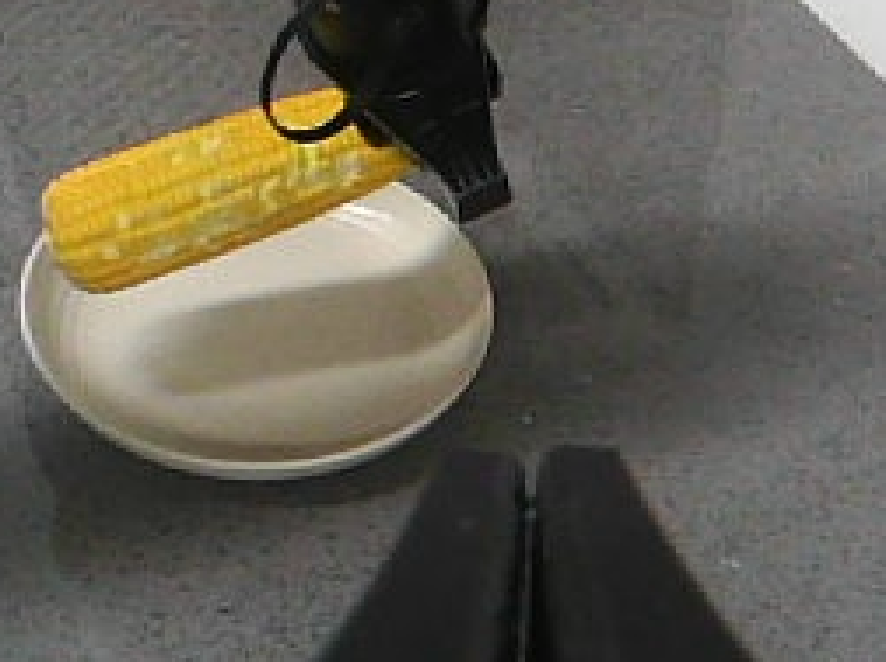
How long is the yellow corn cob near (222, 183) physically? Roughly is fine.
Answer:
Roughly 12 cm
For my lab report, what is the width of the yellow corn cob near (222, 183)? Roughly is fine.
Answer:
Roughly 5 cm
I'd like to know the distance between the cream plate near (299, 355) and the yellow corn cob near (222, 183). Roughly is fine.
Answer:
Roughly 12 cm
